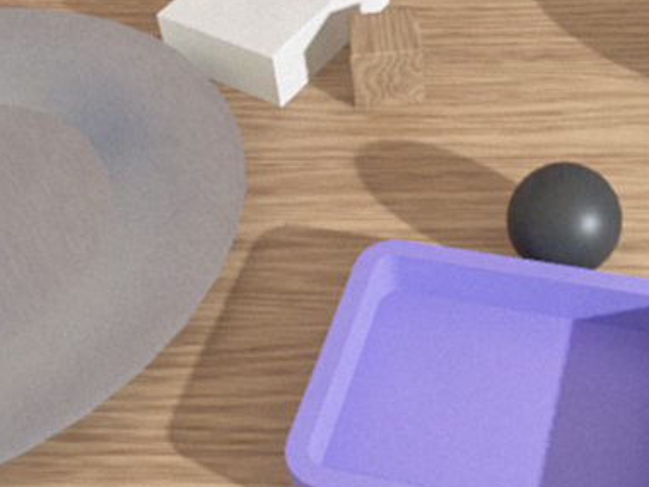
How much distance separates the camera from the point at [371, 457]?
Approx. 39.9cm
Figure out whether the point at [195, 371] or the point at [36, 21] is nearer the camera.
The point at [195, 371]
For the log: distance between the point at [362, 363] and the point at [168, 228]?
Approx. 9.8cm
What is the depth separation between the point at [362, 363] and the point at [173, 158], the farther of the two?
Approx. 7.0cm
